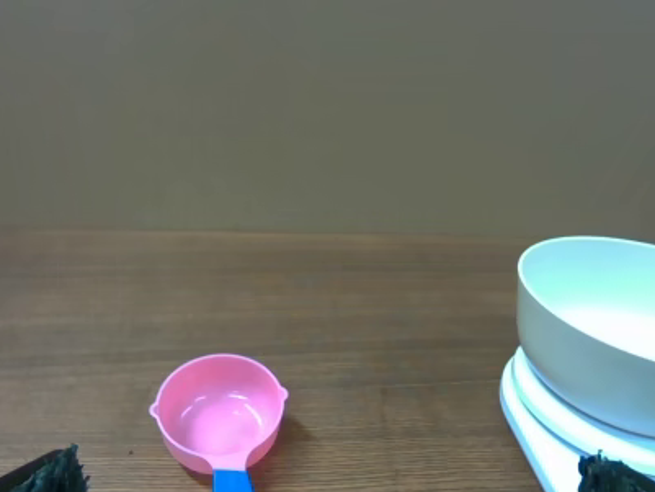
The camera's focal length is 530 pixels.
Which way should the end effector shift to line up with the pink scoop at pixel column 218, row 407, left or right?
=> left
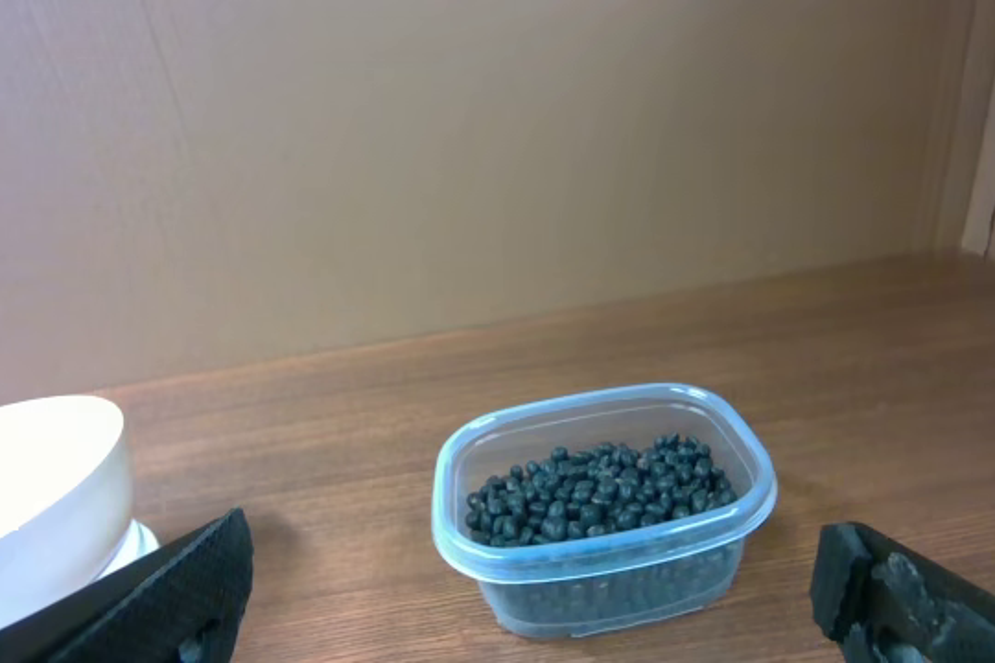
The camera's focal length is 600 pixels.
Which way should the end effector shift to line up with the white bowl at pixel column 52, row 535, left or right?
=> left
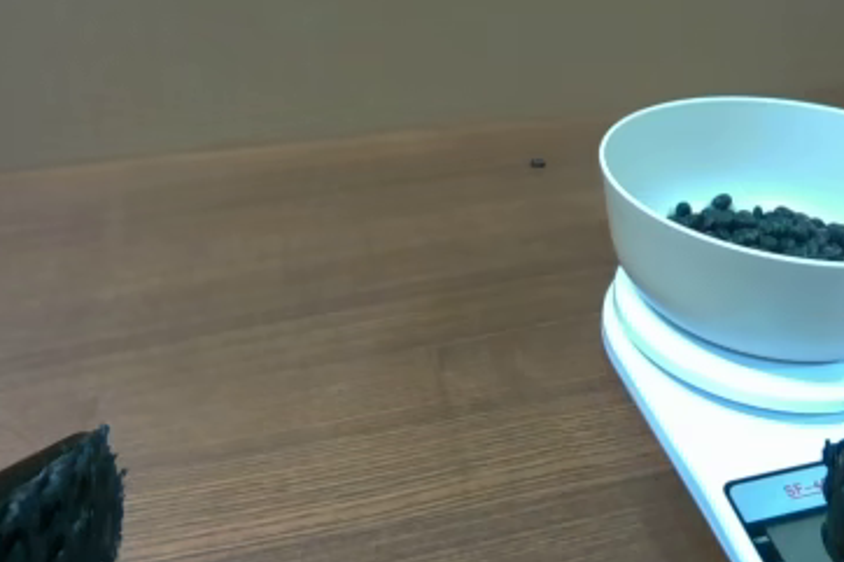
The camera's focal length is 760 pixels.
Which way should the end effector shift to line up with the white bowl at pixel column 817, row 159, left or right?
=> right
